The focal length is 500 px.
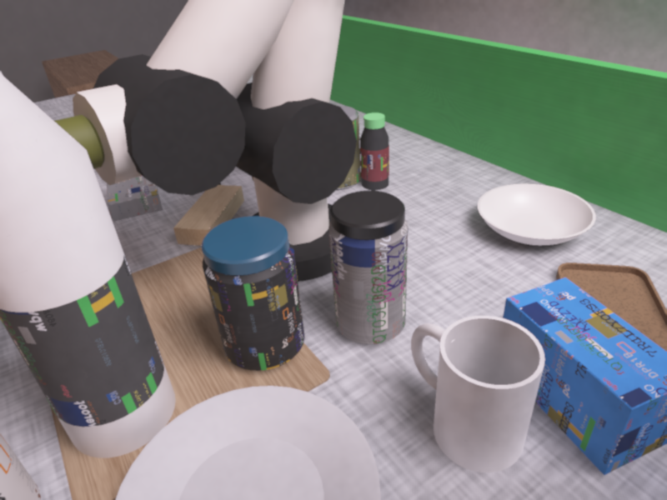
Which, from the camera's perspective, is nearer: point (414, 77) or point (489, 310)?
point (489, 310)

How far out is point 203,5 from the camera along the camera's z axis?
17.20 inches

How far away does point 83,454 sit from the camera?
404 mm

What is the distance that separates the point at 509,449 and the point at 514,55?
0.555 meters

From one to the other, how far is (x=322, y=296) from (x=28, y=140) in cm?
33.8

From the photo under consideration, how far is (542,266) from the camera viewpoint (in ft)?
1.890

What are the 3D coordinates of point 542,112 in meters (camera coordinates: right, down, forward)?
(0.292, -0.193, 0.697)

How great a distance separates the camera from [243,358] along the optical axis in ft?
1.487

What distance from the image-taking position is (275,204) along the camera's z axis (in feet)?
1.823

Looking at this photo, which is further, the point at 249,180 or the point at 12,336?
the point at 249,180

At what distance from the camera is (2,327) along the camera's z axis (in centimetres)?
54.6

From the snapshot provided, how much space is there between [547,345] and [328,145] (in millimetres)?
283

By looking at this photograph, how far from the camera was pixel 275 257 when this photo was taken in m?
0.407

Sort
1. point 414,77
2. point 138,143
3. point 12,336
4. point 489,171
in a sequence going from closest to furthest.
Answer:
point 12,336 < point 138,143 < point 489,171 < point 414,77

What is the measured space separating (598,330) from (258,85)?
381 millimetres

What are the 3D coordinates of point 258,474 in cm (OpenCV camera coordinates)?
(-5.7, 16.9, 37.6)

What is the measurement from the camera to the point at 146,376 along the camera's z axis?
0.388 meters
